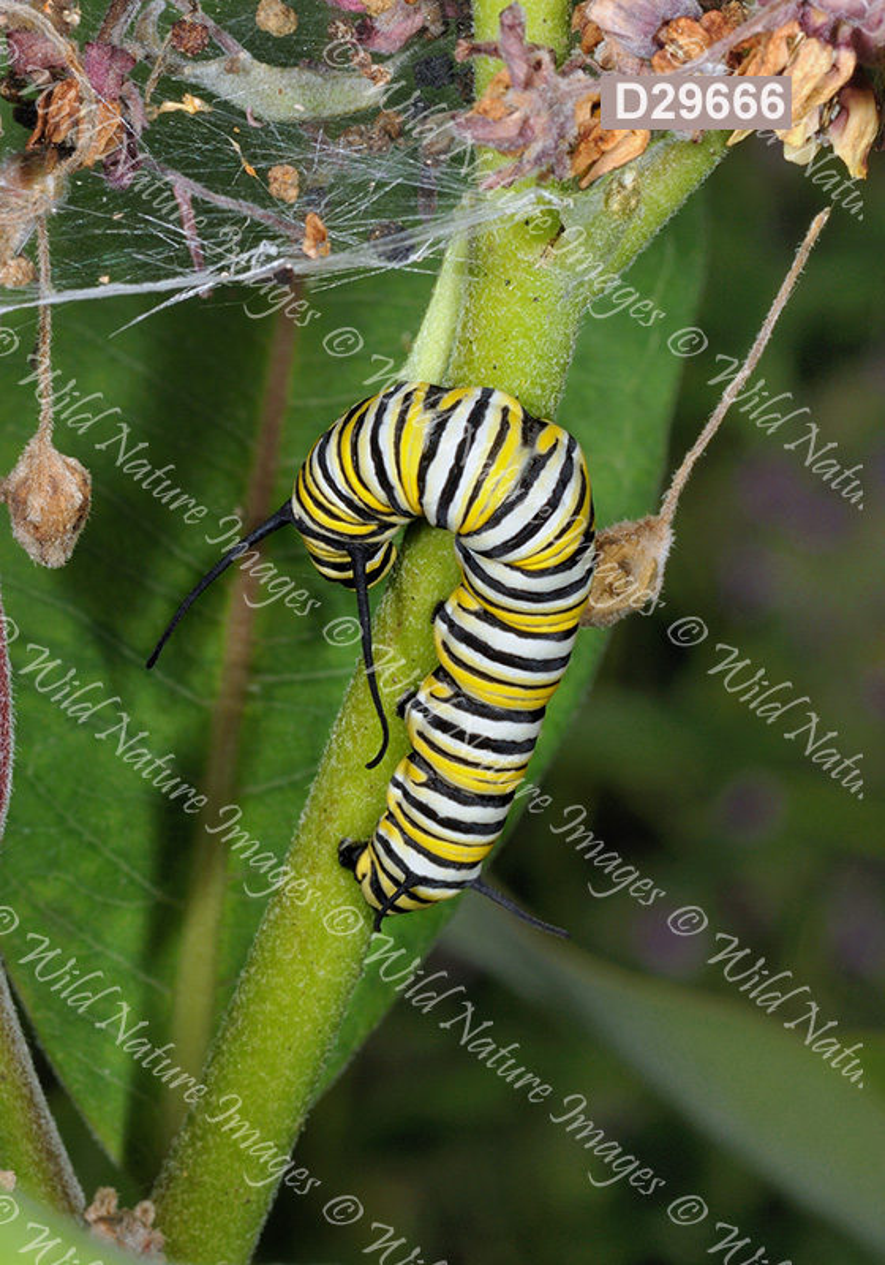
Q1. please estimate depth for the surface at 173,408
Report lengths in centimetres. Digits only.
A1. 15.4

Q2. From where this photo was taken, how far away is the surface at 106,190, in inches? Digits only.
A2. 4.8

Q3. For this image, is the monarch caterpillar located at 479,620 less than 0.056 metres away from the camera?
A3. Nope

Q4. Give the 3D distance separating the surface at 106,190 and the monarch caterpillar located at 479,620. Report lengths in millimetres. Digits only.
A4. 35

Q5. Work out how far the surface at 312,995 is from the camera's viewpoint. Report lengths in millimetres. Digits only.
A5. 121

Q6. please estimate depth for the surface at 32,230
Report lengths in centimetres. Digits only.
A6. 11.9

